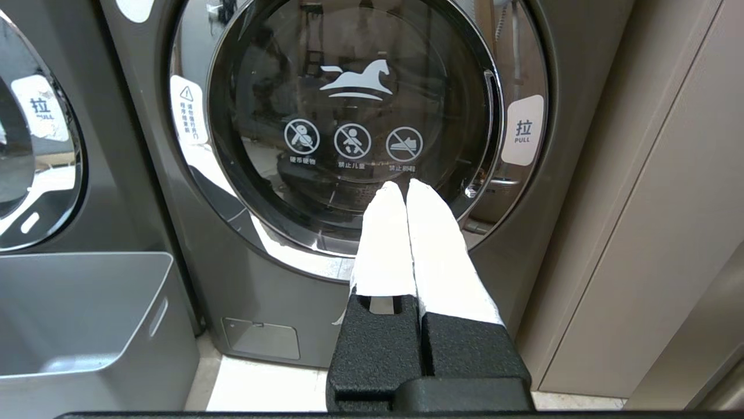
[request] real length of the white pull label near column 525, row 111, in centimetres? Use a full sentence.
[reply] The true length of the white pull label near column 525, row 111, not its pixel size, is 9.4 centimetres.
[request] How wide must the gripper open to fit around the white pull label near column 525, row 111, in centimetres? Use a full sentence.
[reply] The true width of the white pull label near column 525, row 111 is 5.0 centimetres.
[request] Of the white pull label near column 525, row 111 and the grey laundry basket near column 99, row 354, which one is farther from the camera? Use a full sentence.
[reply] When the grey laundry basket near column 99, row 354 and the white pull label near column 525, row 111 are compared by camera distance, the farther is the grey laundry basket.
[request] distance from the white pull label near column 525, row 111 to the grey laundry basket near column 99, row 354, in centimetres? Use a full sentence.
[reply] Between the white pull label near column 525, row 111 and the grey laundry basket near column 99, row 354, the distance is 102.1 centimetres.
